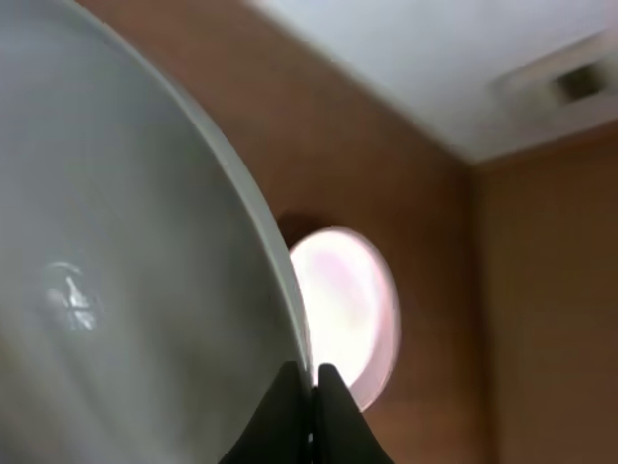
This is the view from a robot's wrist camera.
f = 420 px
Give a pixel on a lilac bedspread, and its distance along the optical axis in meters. No lilac bedspread in view, so I can't say.
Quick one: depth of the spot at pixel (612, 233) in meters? It's roughly 0.640 m from the lens.
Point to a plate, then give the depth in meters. (93, 259), 0.121 m
